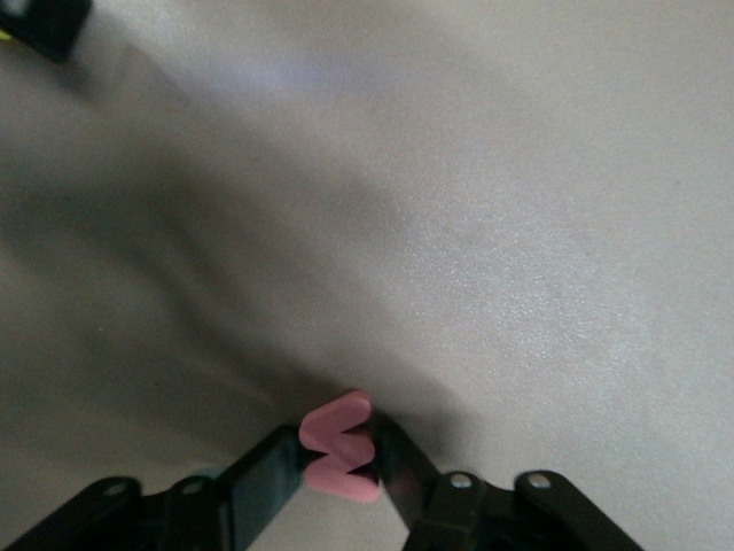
I wonder if the spot at <600, 338> is further away from the camera than the spot at <561, 484>. Reply YES or NO. -> YES
Find the depth of the pink zigzag letter located at <338, 450>. -> About 14.3 centimetres
What depth would a depth sensor at the camera report for the spot at <358, 375>? -> About 14.8 centimetres
